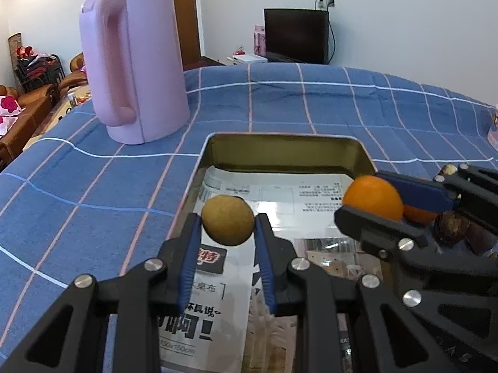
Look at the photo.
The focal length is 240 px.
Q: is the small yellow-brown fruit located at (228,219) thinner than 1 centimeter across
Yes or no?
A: no
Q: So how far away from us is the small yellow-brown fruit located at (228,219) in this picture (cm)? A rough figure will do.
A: 11
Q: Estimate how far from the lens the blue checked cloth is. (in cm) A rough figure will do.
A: 21
